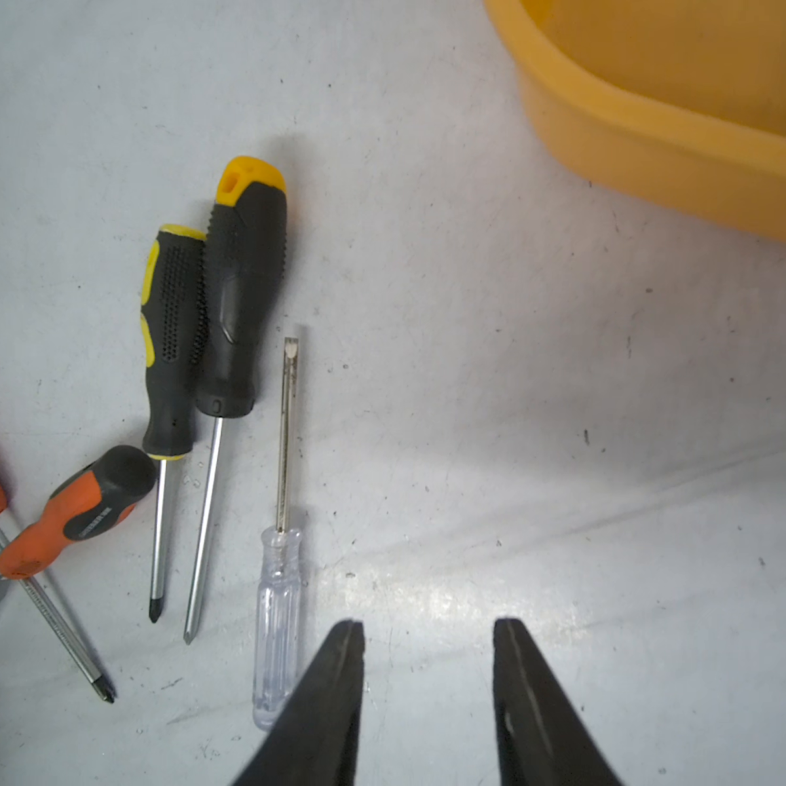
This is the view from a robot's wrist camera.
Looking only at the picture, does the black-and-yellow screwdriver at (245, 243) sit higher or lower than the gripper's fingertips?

Higher.

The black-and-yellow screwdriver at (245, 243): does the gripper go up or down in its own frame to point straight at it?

Up.

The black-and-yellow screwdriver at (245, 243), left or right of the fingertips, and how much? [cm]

6.4 centimetres to the left.

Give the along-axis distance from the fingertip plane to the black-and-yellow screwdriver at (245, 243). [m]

About 0.093 metres.

